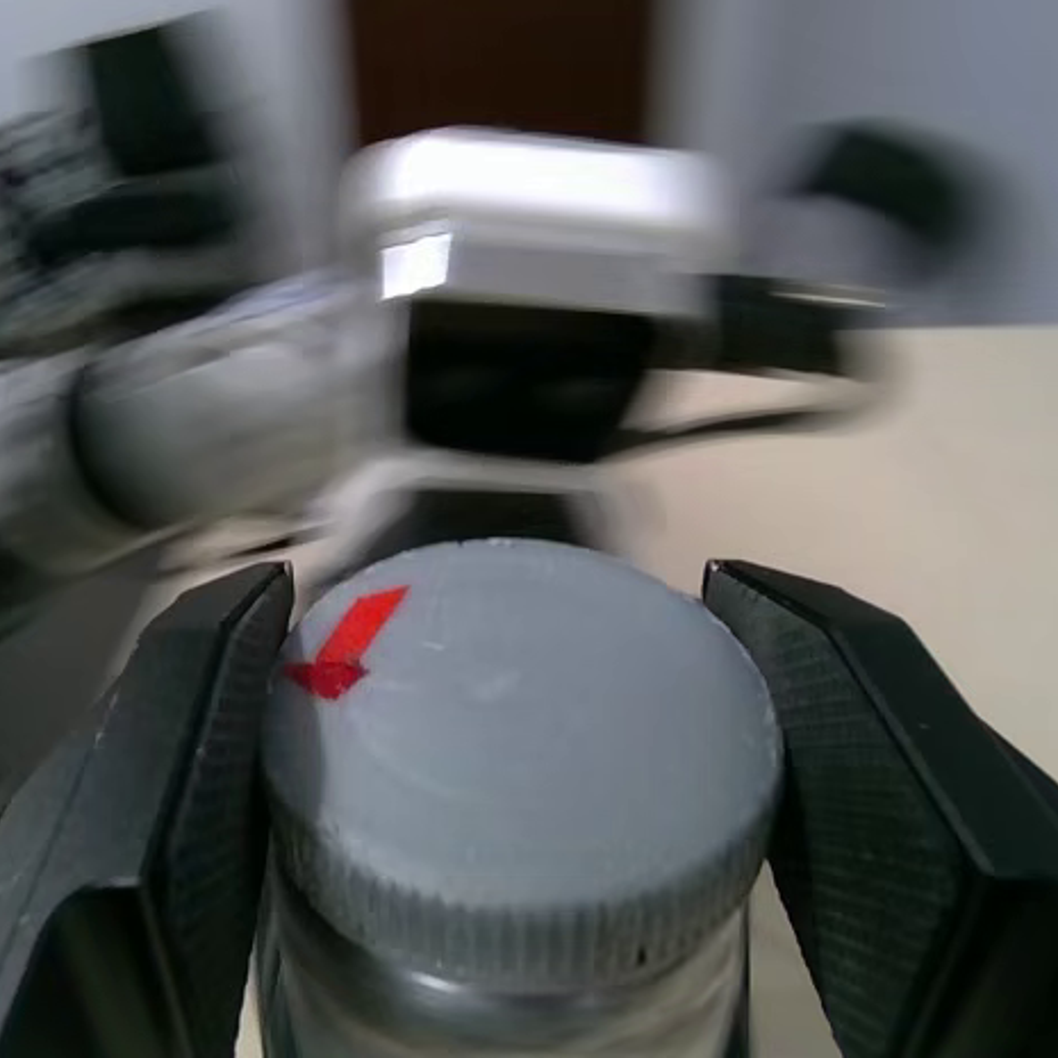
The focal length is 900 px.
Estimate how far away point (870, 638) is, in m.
0.075
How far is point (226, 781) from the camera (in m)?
0.070
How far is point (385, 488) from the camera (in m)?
0.156
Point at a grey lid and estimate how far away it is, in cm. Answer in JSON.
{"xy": [522, 779], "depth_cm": 7.2}
